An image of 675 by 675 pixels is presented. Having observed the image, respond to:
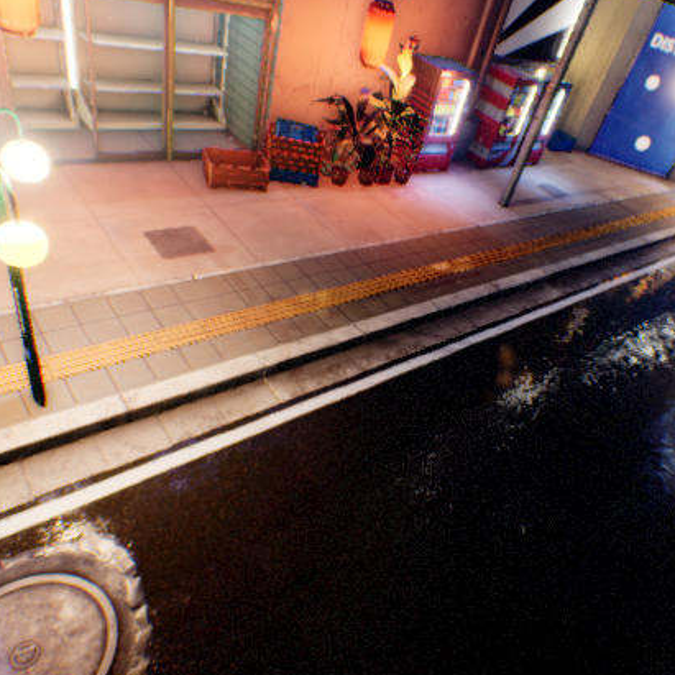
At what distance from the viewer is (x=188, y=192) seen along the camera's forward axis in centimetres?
824

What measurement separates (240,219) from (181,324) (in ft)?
8.42

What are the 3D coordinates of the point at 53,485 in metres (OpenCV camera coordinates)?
(-2.25, 1.19, 4.57)

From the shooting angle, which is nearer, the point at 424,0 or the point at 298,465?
the point at 298,465

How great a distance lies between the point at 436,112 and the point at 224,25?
13.6ft

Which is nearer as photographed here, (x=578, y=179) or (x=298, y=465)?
(x=298, y=465)

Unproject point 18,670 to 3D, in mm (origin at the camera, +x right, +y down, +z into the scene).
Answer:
(-1973, 2099, 3610)

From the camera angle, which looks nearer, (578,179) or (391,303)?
(391,303)

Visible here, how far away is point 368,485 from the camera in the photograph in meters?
5.11

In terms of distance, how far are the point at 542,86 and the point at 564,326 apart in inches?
256

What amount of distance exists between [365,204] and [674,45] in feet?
35.7

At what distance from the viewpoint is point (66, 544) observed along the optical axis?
167 inches

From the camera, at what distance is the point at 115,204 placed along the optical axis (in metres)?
7.57

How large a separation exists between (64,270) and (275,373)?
265cm

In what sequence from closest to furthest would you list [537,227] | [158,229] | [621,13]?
[158,229] → [537,227] → [621,13]

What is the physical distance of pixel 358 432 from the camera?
558cm

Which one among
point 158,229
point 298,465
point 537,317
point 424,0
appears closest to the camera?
point 298,465

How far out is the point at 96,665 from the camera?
3.69 metres

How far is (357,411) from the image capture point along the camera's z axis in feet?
19.1

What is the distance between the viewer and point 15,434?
464cm

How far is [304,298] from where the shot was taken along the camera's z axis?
683 cm

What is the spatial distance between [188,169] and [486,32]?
6.87 meters

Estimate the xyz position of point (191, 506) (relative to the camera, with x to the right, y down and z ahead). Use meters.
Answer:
(-1.20, 1.43, 4.64)
